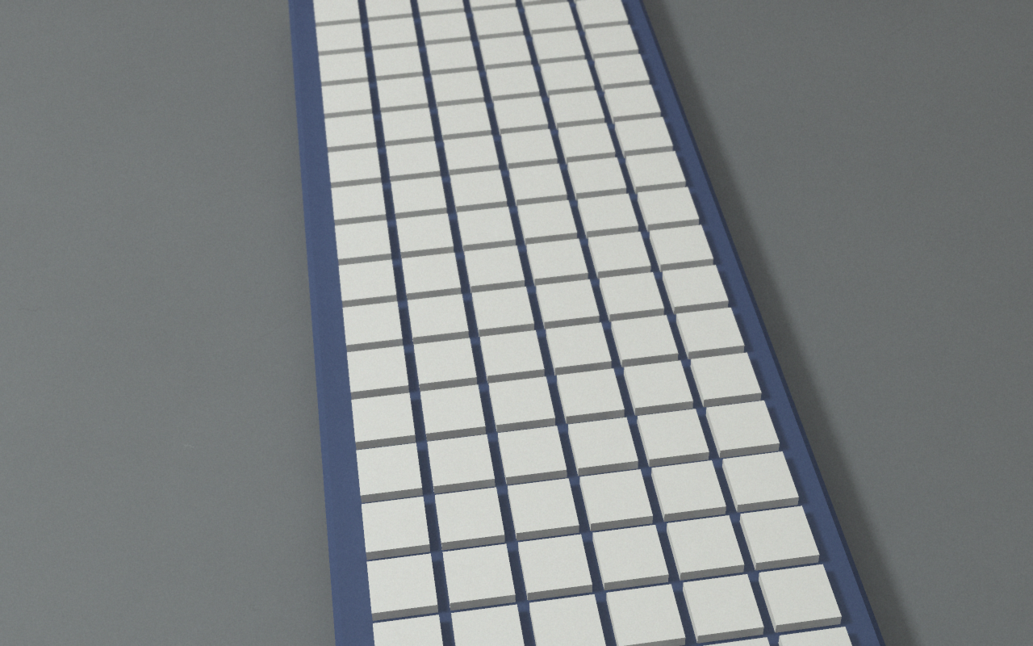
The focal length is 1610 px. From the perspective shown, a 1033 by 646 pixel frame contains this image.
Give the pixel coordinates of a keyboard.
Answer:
(543, 346)

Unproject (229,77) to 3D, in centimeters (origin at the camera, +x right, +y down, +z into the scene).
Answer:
(-10.5, -9.0, 58.9)

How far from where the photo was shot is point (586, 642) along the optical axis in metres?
0.38

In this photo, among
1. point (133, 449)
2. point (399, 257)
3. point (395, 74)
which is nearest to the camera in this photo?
point (133, 449)

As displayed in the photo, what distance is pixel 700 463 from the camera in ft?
1.39

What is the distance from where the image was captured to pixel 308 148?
53.2cm

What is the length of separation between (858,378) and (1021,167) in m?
0.12

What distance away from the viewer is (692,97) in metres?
0.57

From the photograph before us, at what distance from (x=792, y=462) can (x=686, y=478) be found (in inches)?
1.17

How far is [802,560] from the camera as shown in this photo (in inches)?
15.74

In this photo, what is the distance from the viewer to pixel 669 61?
58.9 cm

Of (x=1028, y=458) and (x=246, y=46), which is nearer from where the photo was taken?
(x=1028, y=458)

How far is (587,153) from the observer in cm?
52.2

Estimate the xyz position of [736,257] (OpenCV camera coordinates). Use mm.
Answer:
(66, -20, 488)

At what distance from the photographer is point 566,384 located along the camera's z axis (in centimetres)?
44.5

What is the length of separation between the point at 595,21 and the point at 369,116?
0.313 ft

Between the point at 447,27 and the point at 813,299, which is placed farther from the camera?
the point at 447,27

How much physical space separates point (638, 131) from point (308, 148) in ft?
0.36
